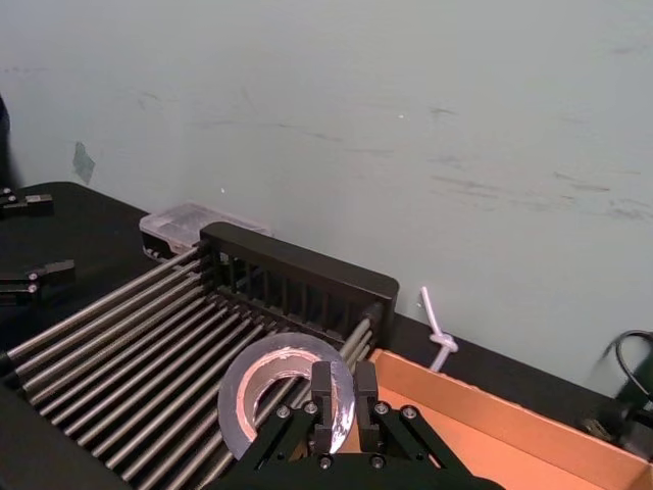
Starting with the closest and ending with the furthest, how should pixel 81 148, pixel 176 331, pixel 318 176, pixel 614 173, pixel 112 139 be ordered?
pixel 614 173 → pixel 176 331 → pixel 318 176 → pixel 112 139 → pixel 81 148

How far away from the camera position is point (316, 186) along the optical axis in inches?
17.88

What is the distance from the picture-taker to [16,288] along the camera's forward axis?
10.89 inches

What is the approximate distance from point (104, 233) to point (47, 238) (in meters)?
0.075

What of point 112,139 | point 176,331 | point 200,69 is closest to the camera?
point 176,331

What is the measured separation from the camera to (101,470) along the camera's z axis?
7.66 inches

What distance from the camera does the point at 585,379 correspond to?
377 millimetres

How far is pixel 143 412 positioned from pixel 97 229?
392 millimetres

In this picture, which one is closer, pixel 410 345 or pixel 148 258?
pixel 410 345

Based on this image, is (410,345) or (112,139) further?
(112,139)

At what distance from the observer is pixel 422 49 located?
33.9cm

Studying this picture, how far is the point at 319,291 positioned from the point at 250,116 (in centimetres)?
22.4

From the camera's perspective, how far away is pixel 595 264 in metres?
0.332

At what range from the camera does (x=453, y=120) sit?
348mm

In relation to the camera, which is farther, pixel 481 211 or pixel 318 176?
pixel 318 176

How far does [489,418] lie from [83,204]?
68.4 cm

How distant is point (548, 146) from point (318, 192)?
0.763 ft

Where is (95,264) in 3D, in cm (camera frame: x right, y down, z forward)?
(-30.1, 1.8, 51.4)

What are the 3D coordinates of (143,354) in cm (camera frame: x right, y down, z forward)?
(-16.7, 9.4, 36.0)

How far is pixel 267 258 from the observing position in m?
0.383

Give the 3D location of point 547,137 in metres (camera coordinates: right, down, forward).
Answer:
(0.173, -0.090, 0.315)

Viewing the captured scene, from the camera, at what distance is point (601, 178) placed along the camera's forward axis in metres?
0.307

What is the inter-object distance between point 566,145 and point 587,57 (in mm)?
62
